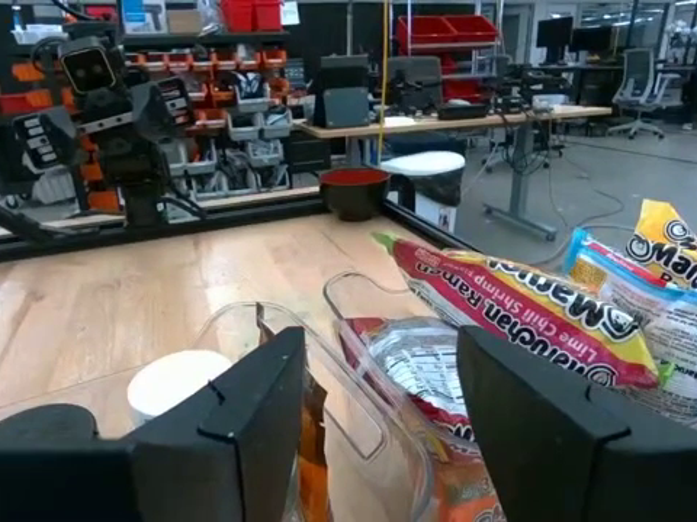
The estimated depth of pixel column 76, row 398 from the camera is 0.328 m.
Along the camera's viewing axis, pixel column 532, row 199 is 3.216 m out.
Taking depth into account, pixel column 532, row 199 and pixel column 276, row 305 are 3.104 m apart.
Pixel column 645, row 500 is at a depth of 0.051 m.
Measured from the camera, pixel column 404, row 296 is 0.456 m away.
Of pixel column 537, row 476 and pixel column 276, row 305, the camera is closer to pixel column 537, row 476.
